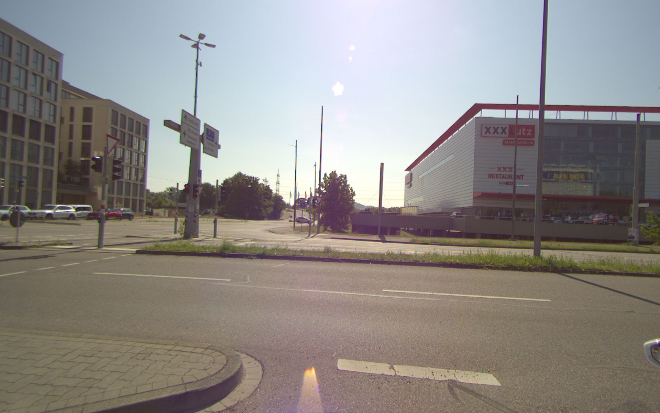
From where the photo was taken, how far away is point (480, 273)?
874 centimetres

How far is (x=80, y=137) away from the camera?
69918mm

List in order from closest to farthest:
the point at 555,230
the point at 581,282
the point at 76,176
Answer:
the point at 581,282 → the point at 555,230 → the point at 76,176

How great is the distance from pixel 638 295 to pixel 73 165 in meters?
82.4

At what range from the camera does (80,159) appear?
70119 mm

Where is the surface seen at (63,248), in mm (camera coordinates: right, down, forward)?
(-8990, 1268, 11295)

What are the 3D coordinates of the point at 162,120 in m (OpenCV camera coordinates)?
(-8.64, -4.28, 17.17)

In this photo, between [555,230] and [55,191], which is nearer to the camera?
[555,230]

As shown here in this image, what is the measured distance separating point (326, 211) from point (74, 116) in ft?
199

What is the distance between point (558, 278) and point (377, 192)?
823 inches

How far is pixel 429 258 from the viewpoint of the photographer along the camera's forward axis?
10.2m

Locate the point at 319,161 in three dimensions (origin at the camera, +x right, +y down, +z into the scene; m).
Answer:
(-1.22, -4.21, 31.53)

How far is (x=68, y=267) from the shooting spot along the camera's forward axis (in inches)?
303

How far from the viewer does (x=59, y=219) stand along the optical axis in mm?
29083

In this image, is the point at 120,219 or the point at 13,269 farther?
the point at 120,219

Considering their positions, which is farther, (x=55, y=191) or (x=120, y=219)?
(x=55, y=191)

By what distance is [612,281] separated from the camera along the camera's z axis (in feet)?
26.9

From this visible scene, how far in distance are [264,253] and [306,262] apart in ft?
5.40

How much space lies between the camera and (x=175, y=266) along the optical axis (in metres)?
8.32

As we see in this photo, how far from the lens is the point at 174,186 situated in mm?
23737

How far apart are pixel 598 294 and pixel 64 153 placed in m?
88.5

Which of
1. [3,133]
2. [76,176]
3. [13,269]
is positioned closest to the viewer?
[13,269]

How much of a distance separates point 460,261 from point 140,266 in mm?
8550
